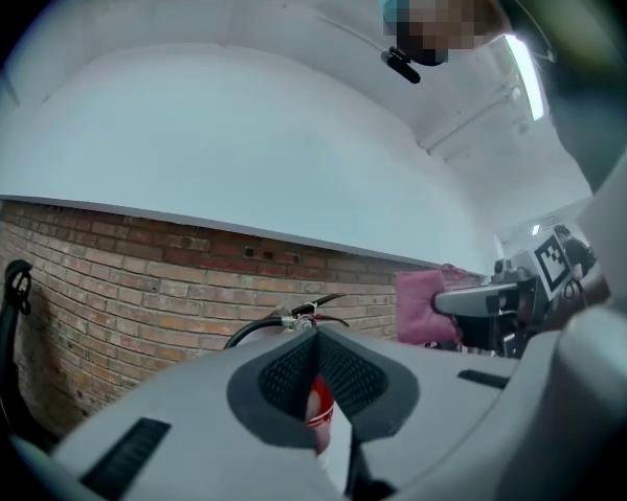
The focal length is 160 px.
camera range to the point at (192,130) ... 453 millimeters
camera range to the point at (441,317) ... 151 millimeters
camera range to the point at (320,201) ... 619 millimeters
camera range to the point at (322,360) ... 98 millimeters
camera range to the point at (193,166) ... 438 millimeters
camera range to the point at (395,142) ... 1084 millimeters
